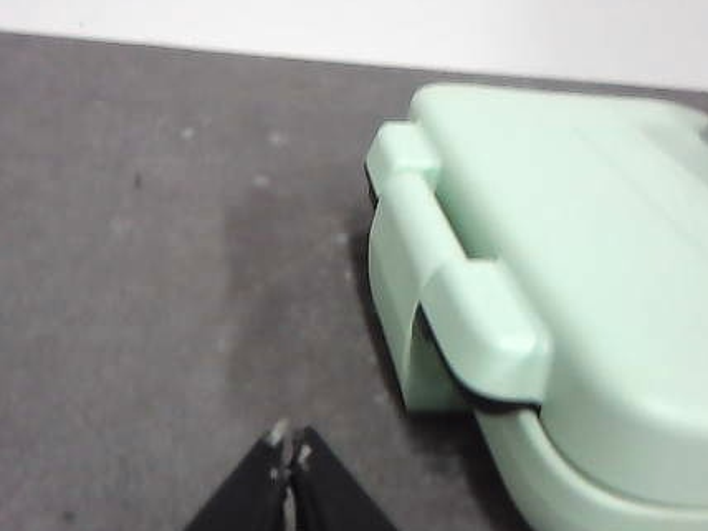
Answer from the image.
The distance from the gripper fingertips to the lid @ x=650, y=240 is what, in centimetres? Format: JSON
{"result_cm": 19.7}
